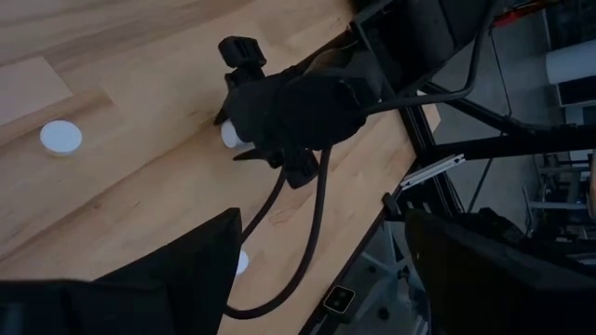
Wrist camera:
In the photo, the white cap seen at (60, 136) is found to the left of the gripper.
The forward offset of the white cap seen at (60, 136) from the gripper's fingertips along the tool axis is 0.135 m.
